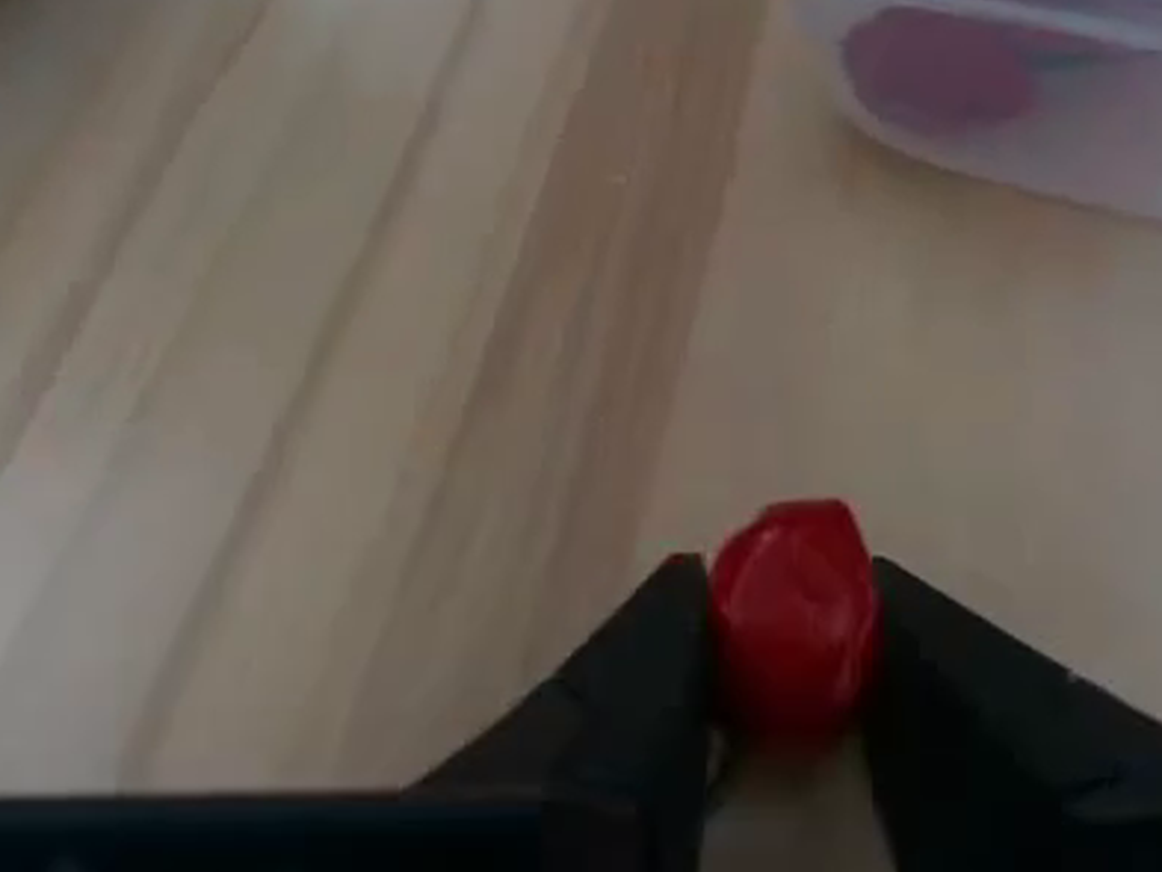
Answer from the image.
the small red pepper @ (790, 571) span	2.5 cm
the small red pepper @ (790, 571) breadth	1.5 cm
